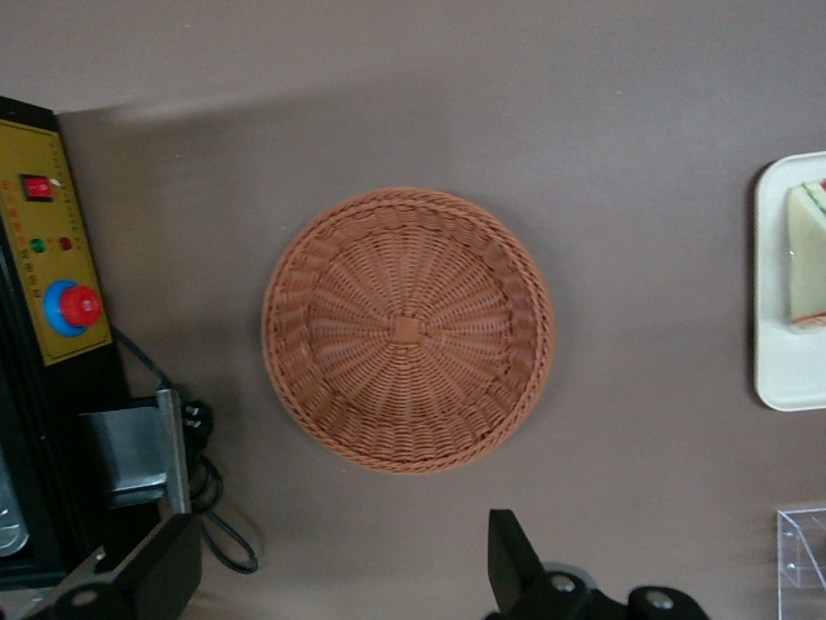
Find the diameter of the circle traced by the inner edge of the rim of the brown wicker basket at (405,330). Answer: 27.2 cm
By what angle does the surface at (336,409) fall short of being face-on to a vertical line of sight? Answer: 54°
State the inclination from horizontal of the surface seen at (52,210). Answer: 86°
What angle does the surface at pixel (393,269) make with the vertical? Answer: 88°
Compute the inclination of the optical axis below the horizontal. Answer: 79°
